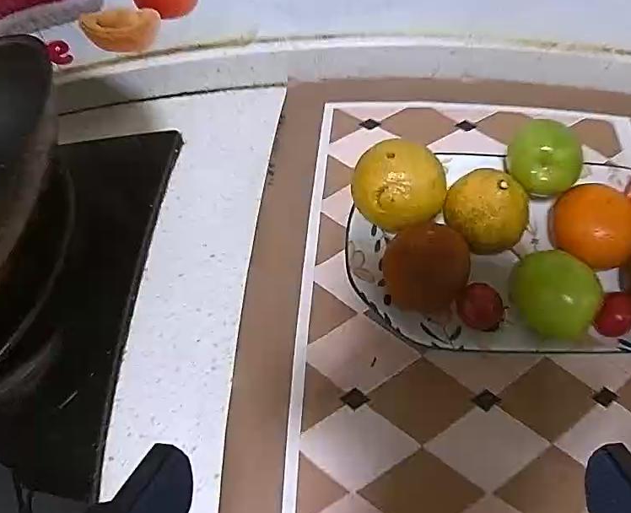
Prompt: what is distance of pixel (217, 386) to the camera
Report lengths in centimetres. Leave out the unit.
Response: 34.1

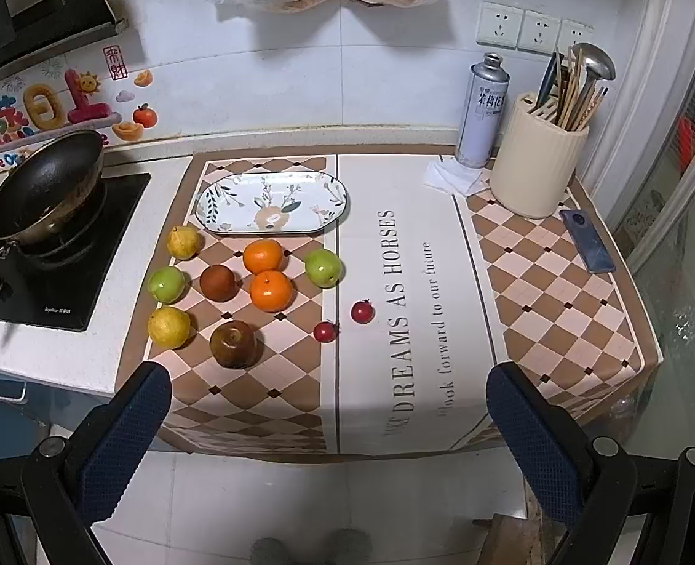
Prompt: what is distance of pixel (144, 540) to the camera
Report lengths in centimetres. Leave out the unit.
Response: 93.4

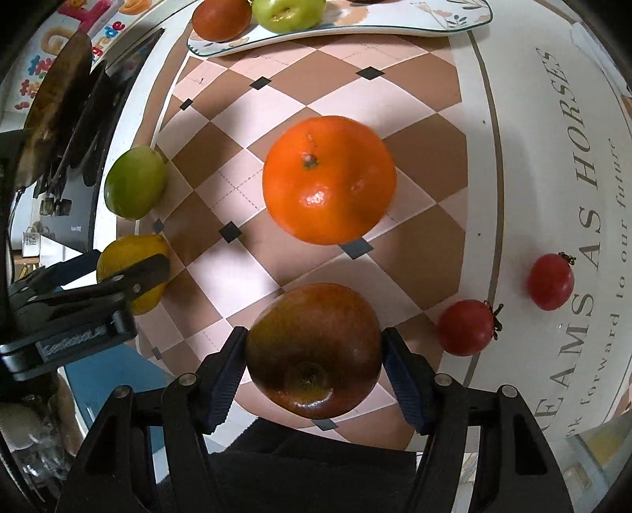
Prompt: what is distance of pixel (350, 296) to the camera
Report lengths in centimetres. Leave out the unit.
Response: 9.9

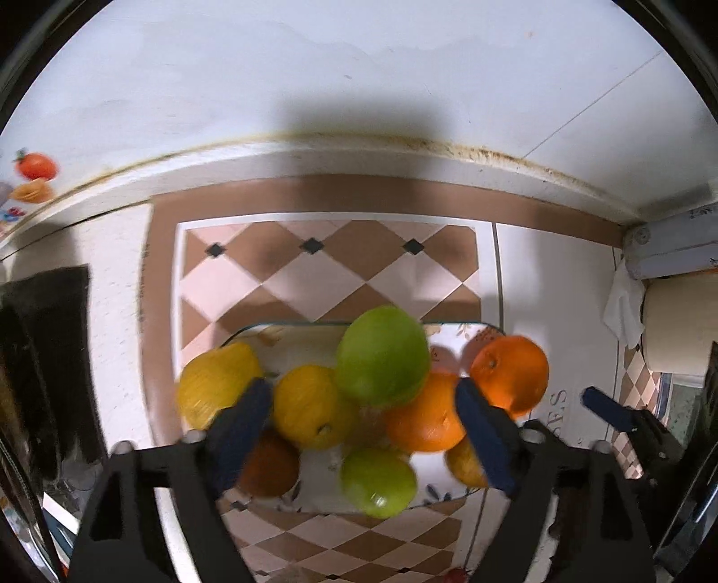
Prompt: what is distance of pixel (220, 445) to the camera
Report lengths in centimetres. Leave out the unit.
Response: 6.9

